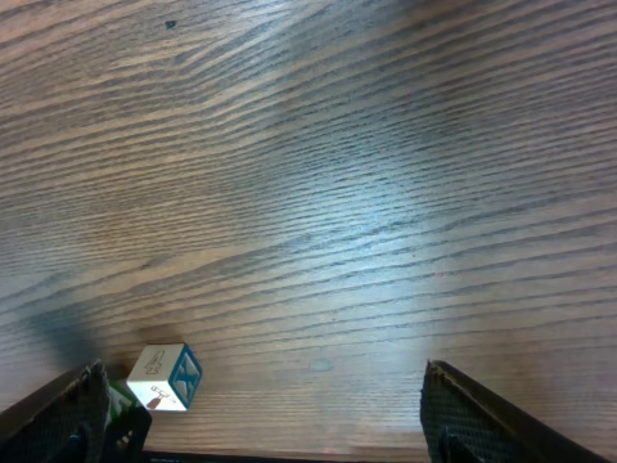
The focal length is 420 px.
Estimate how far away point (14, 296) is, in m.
0.282
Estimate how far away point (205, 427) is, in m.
0.326
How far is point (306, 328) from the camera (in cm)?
23.3
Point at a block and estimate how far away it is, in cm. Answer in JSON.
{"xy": [165, 378], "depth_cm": 24.4}
